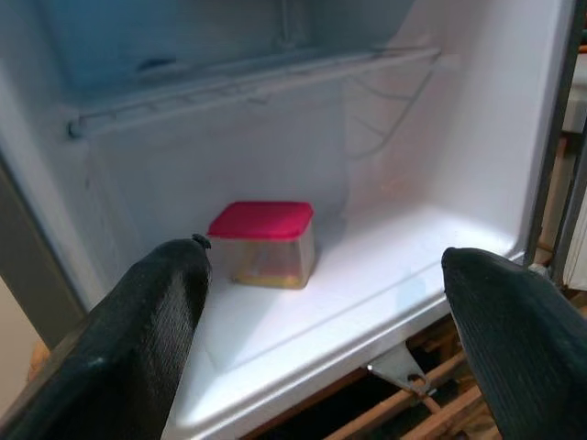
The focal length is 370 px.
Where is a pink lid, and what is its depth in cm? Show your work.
Location: (248, 220)
Endpoints: (214, 221), (309, 221)
Apparent size = 309 - 214 = 95 px
Actual size: about 9.6 cm
Depth = focal length * actual size / apparent size = 370 * 9.6 / 95 = 37.4 cm
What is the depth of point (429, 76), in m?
0.402
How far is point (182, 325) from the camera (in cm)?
8.0
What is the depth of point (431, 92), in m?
0.408
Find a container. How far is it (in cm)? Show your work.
Location: (266, 237)
Endpoints: (220, 245), (314, 245)
Apparent size = 314 - 220 = 94 px
Actual size: about 9.2 cm
Depth = focal length * actual size / apparent size = 370 * 9.2 / 94 = 36.2 cm
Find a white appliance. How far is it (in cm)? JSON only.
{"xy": [398, 115], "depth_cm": 46.0}
